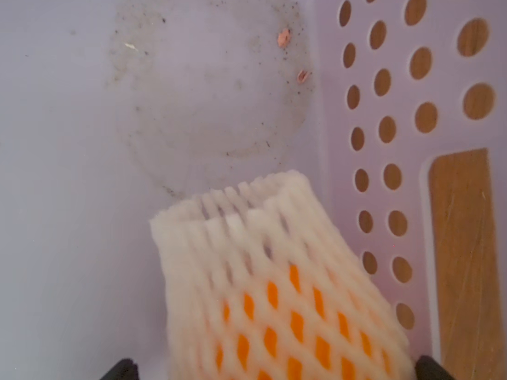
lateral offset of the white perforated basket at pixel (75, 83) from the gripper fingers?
left by 6.8 cm
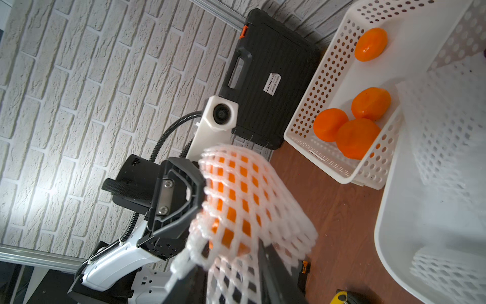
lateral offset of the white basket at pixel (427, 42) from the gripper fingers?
right by 32.7 cm
